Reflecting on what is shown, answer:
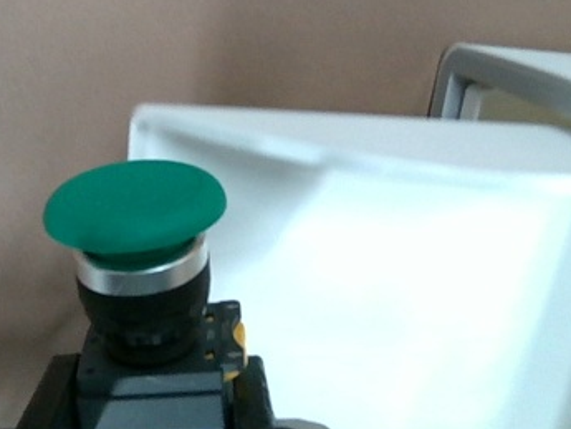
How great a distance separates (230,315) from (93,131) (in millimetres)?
147

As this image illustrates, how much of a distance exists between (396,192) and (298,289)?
0.181 feet

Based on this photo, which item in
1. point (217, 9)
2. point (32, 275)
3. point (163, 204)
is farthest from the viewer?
point (32, 275)

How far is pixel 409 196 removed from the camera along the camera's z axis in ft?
0.861

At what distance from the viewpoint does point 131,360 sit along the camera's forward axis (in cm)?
13.6

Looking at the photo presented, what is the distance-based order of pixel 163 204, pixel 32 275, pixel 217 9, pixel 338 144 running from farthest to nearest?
pixel 32 275 → pixel 217 9 → pixel 338 144 → pixel 163 204

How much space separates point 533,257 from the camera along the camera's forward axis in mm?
288

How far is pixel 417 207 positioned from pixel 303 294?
2.27 inches

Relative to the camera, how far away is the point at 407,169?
0.534ft

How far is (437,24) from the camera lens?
0.286 metres

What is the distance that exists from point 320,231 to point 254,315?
4.5 cm

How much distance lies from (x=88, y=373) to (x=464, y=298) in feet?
0.641

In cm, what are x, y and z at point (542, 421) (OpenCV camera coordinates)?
(11.4, 9.3, 31.6)

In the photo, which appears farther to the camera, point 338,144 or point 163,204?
point 338,144

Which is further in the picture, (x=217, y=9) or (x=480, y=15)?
(x=480, y=15)

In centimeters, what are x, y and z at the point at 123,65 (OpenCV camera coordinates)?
(-6.8, -6.2, 25.9)

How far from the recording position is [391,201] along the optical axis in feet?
0.858

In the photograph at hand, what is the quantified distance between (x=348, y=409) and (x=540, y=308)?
95mm

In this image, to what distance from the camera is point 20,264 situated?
0.284m

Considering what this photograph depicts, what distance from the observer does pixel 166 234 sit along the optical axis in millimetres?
124

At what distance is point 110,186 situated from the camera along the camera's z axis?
0.447 ft

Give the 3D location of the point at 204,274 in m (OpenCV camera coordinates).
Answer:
(-0.017, 0.013, 0.137)

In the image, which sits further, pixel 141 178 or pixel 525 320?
pixel 525 320
